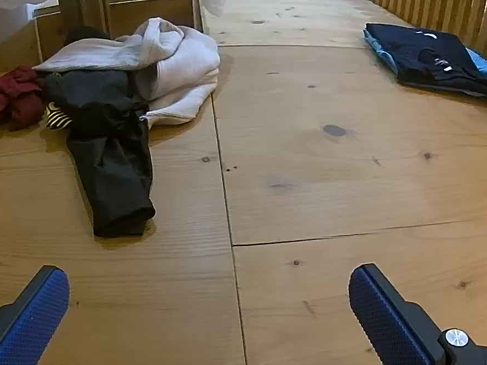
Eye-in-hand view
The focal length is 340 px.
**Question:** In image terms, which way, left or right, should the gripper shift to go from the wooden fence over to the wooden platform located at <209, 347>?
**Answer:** Left

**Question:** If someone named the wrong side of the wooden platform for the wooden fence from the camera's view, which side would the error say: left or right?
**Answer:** Left

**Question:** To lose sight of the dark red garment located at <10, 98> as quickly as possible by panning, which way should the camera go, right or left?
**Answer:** Right

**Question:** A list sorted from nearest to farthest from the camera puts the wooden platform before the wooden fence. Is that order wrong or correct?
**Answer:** Correct

